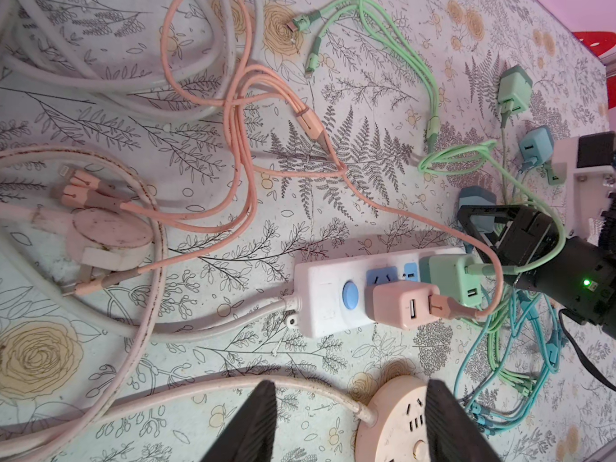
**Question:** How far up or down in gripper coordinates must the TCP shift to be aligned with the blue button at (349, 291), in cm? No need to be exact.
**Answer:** down by 6 cm

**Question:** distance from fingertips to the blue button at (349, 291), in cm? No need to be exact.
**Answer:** 14 cm

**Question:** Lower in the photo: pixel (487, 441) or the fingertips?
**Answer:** pixel (487, 441)

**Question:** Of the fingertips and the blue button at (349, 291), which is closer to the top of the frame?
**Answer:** the blue button at (349, 291)

